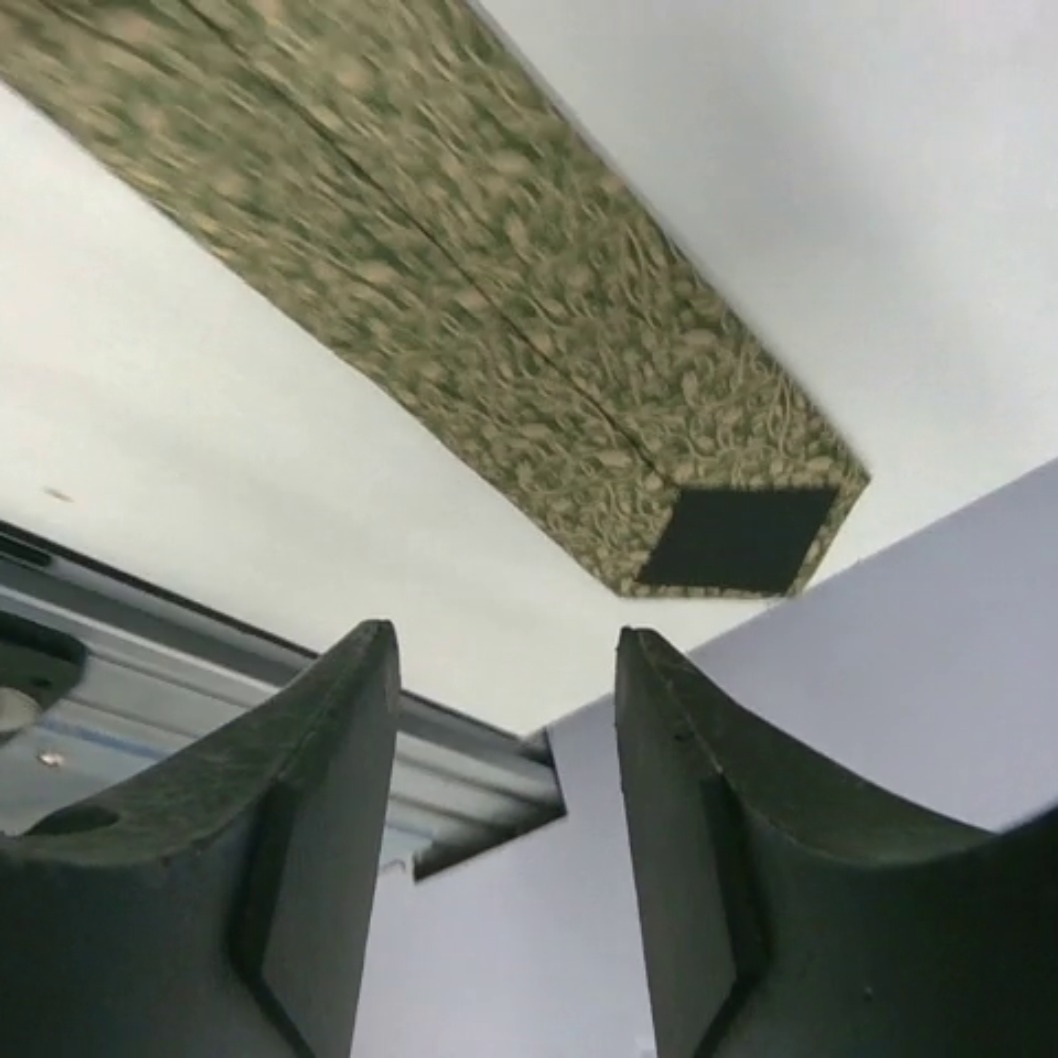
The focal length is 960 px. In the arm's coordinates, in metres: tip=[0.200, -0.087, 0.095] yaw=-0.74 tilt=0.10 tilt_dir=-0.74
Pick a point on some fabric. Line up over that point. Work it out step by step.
Fabric: at (338, 131)
Going straight down, the gripper lands at: (468, 313)
Offset right in the picture ≈ -0.022 m
Offset up in the picture ≈ 0.041 m
Picture right, in the arm's axes = (cos(yaw), sin(yaw)) = (cos(-0.74), sin(-0.74)) = (0.738, -0.674)
Picture up, in the arm's axes = (-sin(yaw), cos(yaw)) = (0.674, 0.738)
Move = offset right × picture right + offset up × picture up = -0.022 × (0.738, -0.674) + 0.041 × (0.674, 0.738) = (0.011, 0.045) m
New position = tip + move = (0.200, -0.087) + (0.011, 0.045) = (0.211, -0.042) m
Distance to move = √(0.011² + 0.045²) = 0.046 m
Lined up to begin with (within 0.02 m)? 0.046 ≥ 0.02, so no
